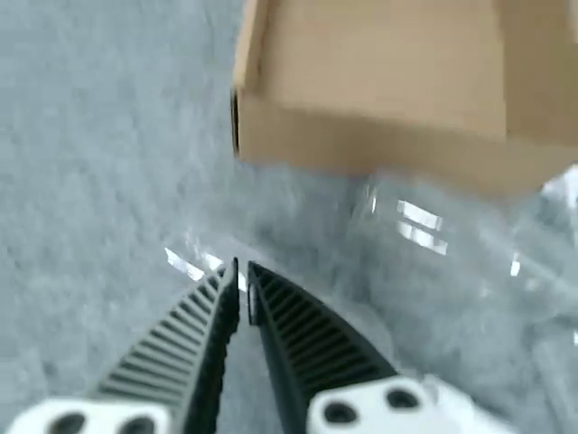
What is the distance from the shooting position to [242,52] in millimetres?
173

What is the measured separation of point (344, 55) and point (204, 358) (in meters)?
0.185

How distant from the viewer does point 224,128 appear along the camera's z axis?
0.196 m

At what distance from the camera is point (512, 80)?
0.216 metres

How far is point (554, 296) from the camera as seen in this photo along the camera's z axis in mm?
176

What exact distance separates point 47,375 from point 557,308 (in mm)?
213

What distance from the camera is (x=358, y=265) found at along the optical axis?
18.0 cm

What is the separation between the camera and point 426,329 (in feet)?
0.566

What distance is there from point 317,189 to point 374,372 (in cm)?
11.4

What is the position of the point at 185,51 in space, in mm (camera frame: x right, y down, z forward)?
(-52, -86, 209)

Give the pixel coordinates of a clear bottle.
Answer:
(424, 245)

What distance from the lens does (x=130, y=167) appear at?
18.9cm

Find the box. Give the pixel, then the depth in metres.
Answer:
(362, 144), 0.176 metres

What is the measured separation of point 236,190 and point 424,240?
0.291 ft

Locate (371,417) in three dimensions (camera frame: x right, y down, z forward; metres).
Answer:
(0.014, 0.034, 0.070)

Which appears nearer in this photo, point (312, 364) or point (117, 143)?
point (312, 364)

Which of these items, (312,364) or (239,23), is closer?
(312,364)

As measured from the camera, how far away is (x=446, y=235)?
0.606 ft
